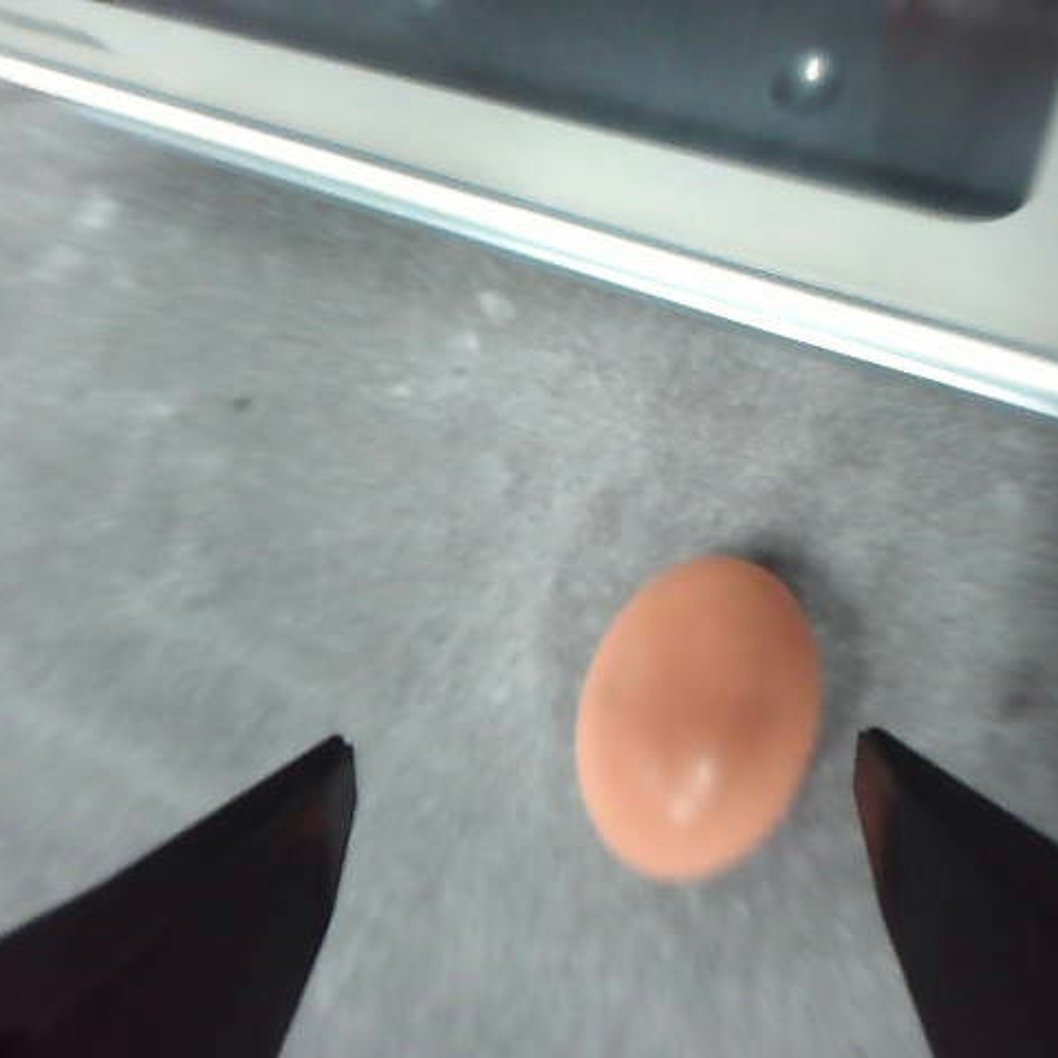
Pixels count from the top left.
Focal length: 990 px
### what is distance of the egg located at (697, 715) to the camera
17.1 cm

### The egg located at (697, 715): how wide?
4.4 cm

